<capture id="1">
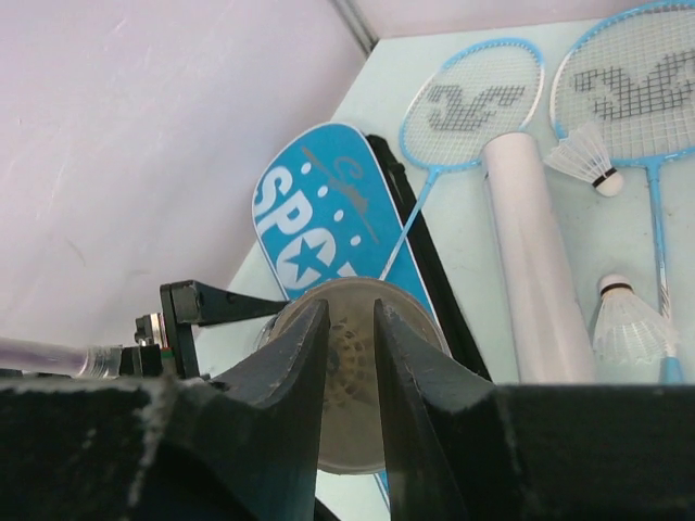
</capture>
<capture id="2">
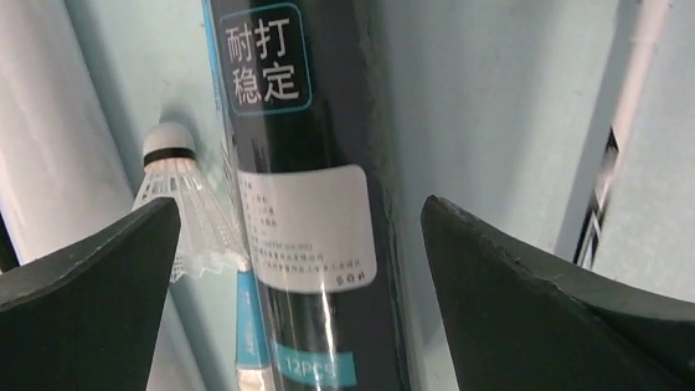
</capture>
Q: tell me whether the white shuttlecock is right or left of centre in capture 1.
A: right
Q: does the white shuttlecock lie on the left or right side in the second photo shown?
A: left
